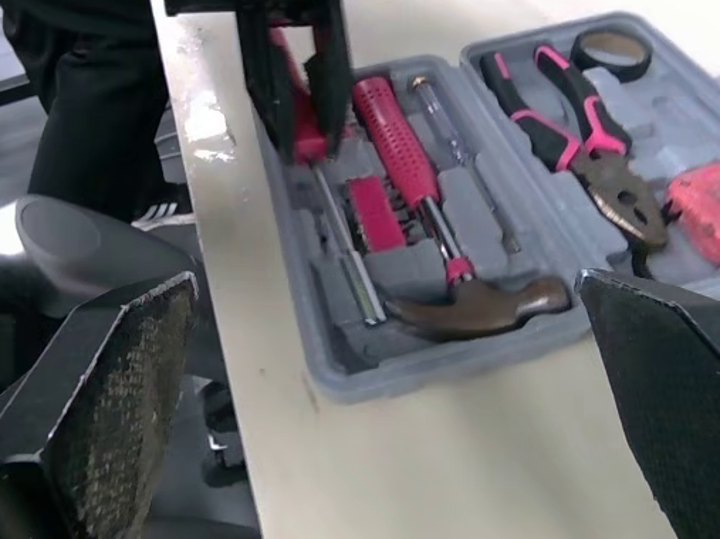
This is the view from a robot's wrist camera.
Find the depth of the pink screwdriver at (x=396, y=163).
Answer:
Maybe 11.0 in.
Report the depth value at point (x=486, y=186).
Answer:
Roughly 10.8 in from the viewpoint.
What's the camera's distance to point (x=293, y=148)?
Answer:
Maybe 9.9 in.
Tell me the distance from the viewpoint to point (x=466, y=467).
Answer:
It's 7.9 in away.
